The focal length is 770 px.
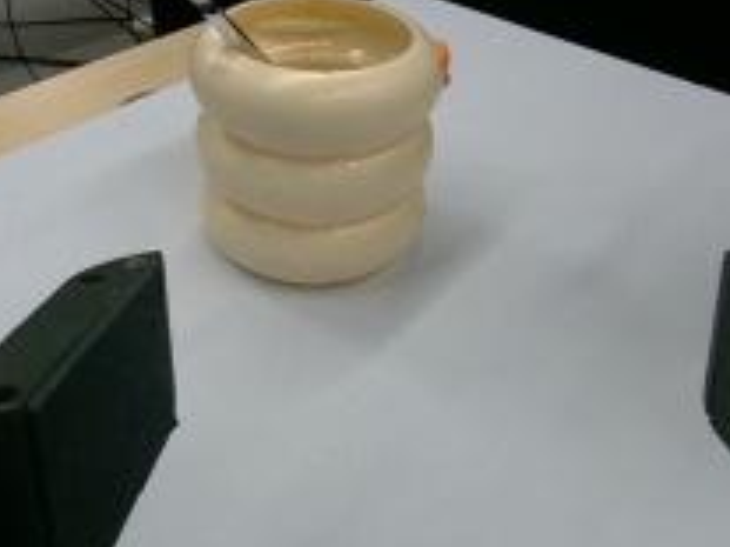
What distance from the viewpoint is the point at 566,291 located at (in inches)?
13.61

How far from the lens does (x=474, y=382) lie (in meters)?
0.300

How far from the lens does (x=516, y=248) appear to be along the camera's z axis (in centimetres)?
36.7

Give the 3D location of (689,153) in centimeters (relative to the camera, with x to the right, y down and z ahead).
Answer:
(19.3, -7.1, 44.8)

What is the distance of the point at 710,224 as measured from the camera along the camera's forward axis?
39.4cm

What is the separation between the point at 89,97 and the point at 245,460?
32.1 centimetres

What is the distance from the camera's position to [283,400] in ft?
0.941

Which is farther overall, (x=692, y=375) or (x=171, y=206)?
(x=171, y=206)

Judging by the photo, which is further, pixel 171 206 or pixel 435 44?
pixel 171 206

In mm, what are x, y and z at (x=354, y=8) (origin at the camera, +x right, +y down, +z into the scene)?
(-5, -117, 333)

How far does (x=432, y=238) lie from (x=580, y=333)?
8.5cm

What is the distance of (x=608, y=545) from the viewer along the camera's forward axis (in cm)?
25.1

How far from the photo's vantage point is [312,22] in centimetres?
34.2

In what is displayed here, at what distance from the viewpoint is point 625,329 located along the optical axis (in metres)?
0.330

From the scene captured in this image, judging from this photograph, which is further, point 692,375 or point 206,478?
point 692,375

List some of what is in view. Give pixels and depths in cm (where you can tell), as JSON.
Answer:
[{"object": "thin dark stick", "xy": [227, 22]}, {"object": "cup", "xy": [315, 139], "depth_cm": 28.0}]

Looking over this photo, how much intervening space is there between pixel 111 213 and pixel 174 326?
0.084 metres

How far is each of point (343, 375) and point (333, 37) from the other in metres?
0.153
